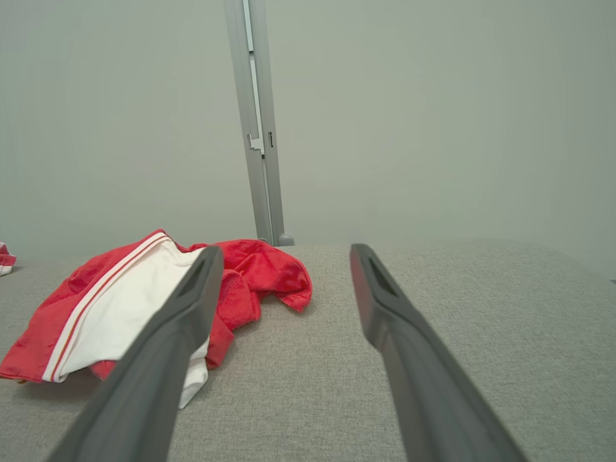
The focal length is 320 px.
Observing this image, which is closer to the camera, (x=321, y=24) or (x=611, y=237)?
(x=321, y=24)

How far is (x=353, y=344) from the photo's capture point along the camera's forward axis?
0.965 feet

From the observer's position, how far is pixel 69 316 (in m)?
0.243

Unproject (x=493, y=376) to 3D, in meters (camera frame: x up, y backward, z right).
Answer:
(-0.116, -0.266, 0.148)

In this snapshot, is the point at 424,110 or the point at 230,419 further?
the point at 424,110

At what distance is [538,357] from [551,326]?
0.052m

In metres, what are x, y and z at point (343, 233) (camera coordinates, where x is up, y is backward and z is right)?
(-0.006, -0.749, 0.081)

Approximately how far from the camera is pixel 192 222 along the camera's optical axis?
0.733 metres

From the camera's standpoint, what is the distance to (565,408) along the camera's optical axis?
0.243 meters

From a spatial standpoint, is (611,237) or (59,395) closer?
(59,395)

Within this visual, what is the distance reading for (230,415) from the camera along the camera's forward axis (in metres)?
0.235

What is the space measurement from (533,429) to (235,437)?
207mm

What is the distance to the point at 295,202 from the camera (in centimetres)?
71.8

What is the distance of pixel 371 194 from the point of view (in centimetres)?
70.2

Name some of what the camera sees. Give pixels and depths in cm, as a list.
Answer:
- red-and-white garment (120,308): 25.2 cm

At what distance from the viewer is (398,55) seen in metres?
0.583

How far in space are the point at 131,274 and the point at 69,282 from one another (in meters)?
0.063

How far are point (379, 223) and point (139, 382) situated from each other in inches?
27.59
